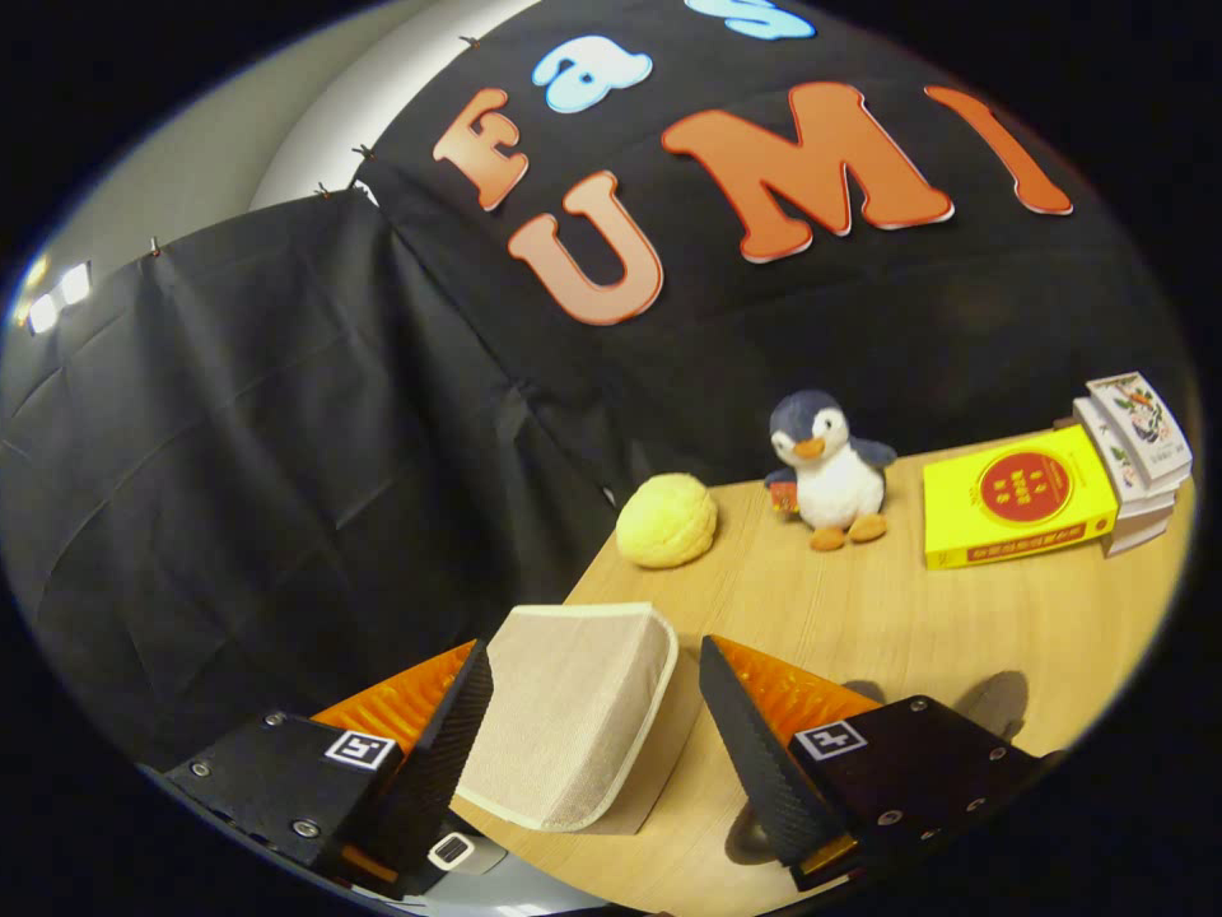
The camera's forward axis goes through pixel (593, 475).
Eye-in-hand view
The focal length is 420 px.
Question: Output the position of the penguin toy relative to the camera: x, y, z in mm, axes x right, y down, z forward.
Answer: 285, -17, 442

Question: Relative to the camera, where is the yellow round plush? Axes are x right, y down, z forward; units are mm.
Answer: 112, 66, 614

